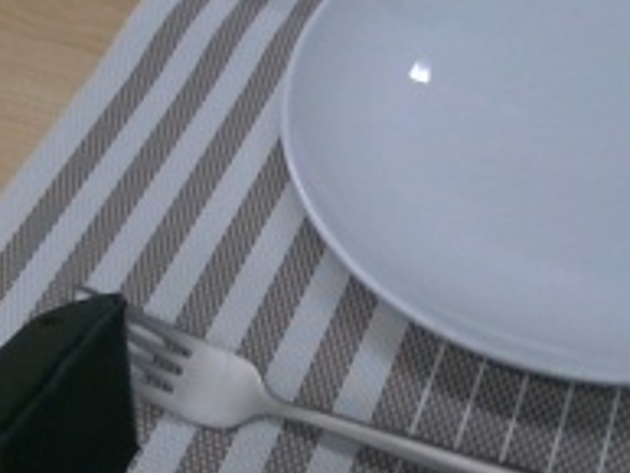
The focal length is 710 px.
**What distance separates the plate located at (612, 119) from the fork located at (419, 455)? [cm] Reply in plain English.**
Straight line: 13.8 centimetres.

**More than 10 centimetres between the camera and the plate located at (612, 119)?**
yep

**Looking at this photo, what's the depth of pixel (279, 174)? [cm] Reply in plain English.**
Estimated at 25.0 centimetres.

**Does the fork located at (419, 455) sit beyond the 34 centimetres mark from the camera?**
nope

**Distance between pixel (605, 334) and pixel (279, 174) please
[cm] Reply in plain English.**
Around 11.9 centimetres.

